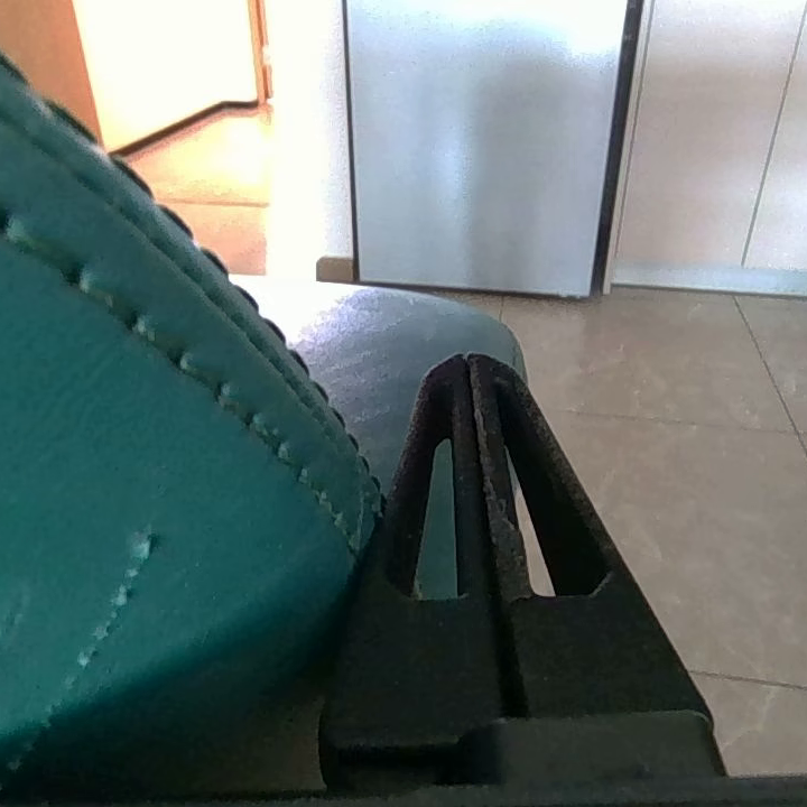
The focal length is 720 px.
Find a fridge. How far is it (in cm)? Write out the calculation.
Position in the image: (487, 80)
Opposite edges: (351, 148), (622, 148)
Size in pixels = 622 - 351 = 271 px
Physical size ≈ 66.1 cm
Depth = focal length × physical size / size in pixels = 720 × 66.1 / 271 = 175.6 cm
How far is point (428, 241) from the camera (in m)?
1.90
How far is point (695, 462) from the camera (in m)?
1.33
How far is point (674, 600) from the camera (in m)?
1.05
